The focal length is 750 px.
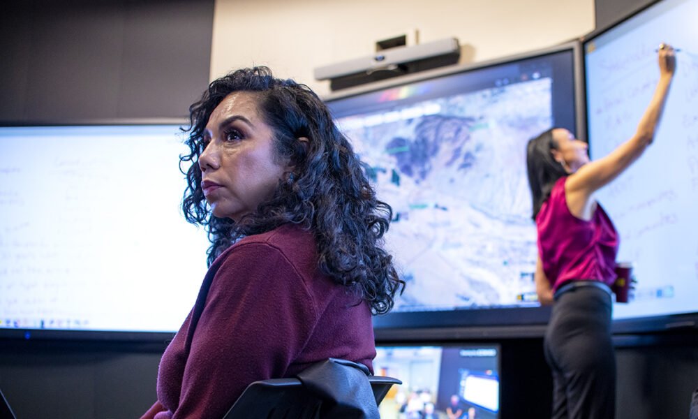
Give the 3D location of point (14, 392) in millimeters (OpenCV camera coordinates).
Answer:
(-1541, 843, 3441)

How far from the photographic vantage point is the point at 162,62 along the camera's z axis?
4203mm

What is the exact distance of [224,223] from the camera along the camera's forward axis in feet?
5.82

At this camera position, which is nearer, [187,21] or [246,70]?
[246,70]

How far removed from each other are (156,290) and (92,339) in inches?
13.4

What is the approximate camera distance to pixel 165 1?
432 cm

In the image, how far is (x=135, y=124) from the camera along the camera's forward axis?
11.4ft

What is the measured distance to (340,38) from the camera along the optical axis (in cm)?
401

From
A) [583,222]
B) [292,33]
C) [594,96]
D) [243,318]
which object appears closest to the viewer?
[243,318]

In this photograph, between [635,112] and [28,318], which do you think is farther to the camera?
[28,318]

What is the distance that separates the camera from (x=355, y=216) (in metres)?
1.49

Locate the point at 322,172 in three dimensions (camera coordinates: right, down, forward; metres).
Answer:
(-0.05, -0.07, 1.48)

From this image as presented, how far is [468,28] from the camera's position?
142 inches

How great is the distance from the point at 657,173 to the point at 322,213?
1640mm

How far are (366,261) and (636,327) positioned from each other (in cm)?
153

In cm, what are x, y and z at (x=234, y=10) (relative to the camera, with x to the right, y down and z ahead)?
(-66, -114, 429)

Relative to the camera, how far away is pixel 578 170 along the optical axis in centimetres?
241

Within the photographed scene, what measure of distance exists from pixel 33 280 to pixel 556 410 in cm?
231

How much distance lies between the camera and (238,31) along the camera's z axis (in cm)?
425

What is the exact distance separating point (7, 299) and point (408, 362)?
5.93ft

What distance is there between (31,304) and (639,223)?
8.40 ft

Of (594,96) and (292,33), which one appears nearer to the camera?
(594,96)

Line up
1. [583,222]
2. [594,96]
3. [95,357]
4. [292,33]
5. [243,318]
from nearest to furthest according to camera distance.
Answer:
[243,318] → [583,222] → [594,96] → [95,357] → [292,33]
